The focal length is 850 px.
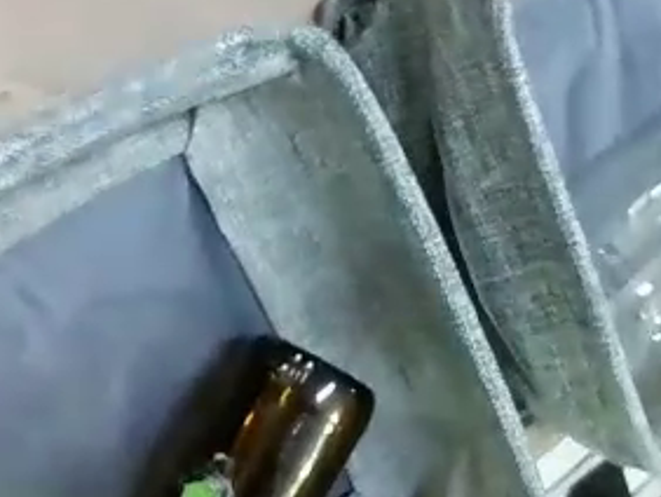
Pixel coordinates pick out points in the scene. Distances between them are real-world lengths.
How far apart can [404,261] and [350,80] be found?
0.224ft

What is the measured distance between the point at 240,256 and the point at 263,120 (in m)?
0.054

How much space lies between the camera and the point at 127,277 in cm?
30.9

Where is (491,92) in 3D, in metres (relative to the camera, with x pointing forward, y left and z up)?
(0.286, -0.055, 0.054)

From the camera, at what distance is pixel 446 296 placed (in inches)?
11.22

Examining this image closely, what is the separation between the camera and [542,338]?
31.9 centimetres

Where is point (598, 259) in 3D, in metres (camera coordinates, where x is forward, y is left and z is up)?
(0.403, -0.131, -0.005)

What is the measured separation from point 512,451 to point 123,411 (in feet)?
0.476

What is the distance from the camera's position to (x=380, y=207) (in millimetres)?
292

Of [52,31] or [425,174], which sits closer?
[52,31]

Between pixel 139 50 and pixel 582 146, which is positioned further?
pixel 582 146

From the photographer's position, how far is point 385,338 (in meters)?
0.342

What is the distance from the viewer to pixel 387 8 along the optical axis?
32.8cm

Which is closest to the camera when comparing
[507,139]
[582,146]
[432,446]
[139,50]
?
[507,139]

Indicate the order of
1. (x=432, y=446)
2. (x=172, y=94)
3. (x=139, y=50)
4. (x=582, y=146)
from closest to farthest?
1. (x=172, y=94)
2. (x=139, y=50)
3. (x=432, y=446)
4. (x=582, y=146)

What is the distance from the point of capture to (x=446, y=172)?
0.316 metres

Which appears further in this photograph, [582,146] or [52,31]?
[582,146]

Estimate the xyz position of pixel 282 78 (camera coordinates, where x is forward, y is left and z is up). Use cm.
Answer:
(28.8, 1.6, 5.8)

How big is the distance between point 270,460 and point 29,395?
3.58 inches

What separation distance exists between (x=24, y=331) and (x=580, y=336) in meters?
0.202

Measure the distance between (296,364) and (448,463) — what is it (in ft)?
0.316

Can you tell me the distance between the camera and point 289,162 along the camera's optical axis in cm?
32.7

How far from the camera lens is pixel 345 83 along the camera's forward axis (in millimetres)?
265
